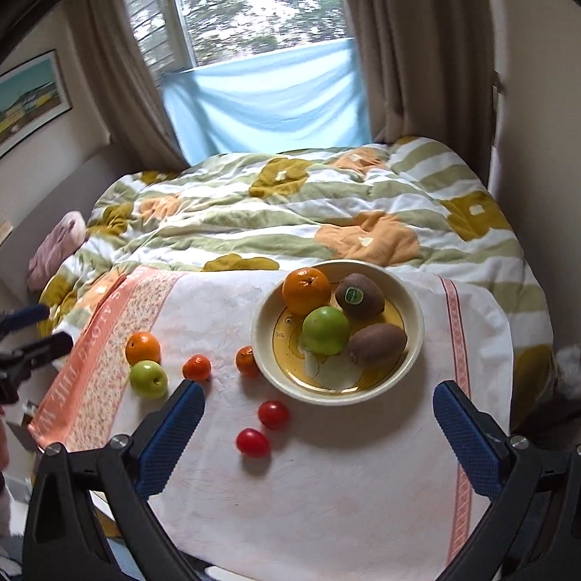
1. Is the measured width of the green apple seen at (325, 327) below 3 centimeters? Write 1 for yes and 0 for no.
0
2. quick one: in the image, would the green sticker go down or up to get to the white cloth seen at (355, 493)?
Down.
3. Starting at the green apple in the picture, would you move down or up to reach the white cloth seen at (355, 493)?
Down.
